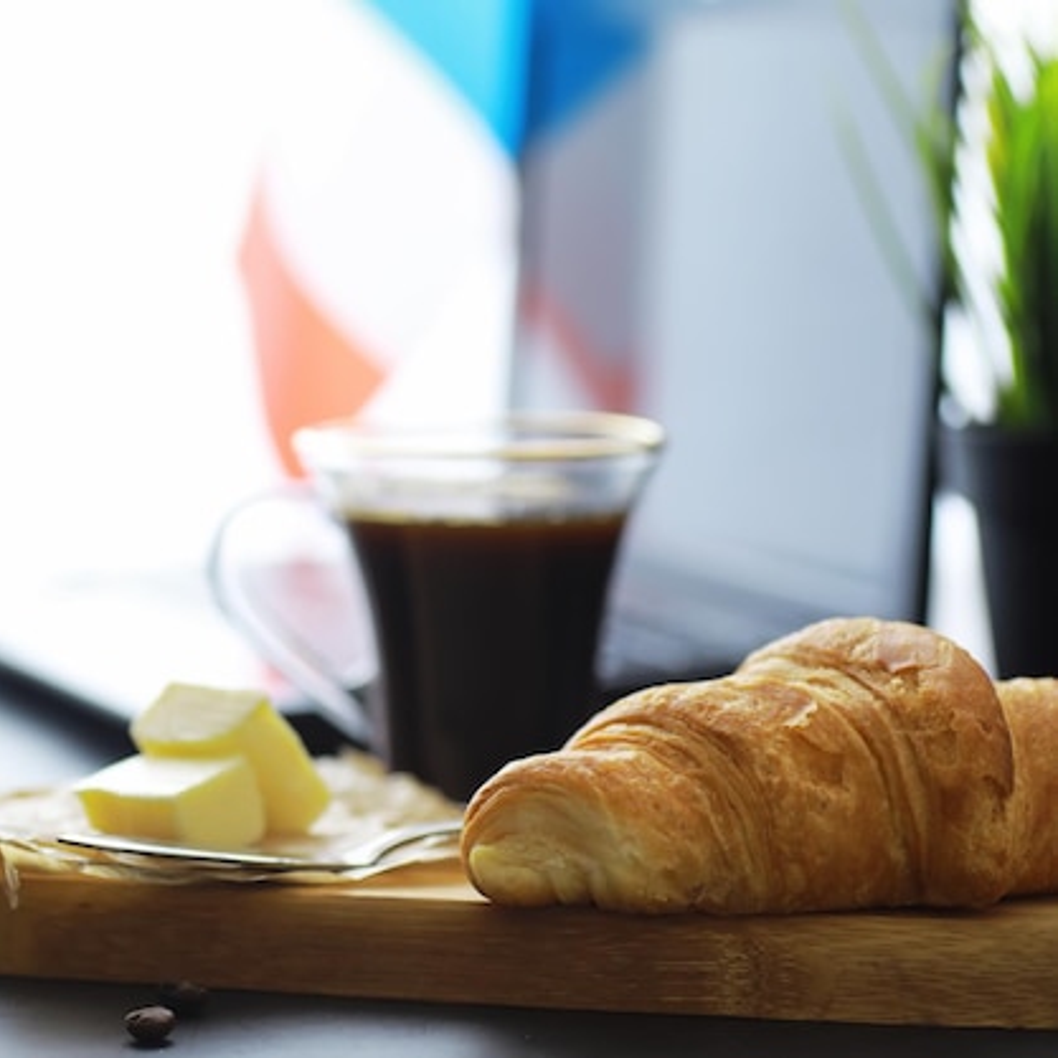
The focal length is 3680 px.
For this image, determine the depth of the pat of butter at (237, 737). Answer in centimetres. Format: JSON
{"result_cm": 75.6}

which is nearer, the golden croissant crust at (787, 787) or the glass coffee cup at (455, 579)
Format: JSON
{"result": "golden croissant crust"}

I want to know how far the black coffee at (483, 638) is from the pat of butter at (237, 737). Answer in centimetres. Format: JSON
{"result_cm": 9.6}

